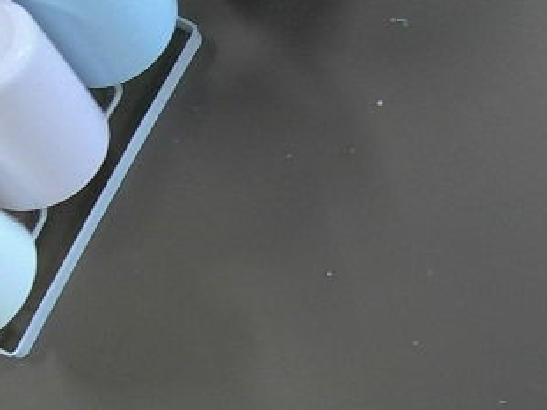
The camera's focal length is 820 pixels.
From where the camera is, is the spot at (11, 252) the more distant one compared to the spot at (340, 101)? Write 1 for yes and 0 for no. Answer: 0
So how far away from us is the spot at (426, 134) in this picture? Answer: roughly 49.1cm
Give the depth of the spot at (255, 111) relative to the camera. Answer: roughly 50.8cm
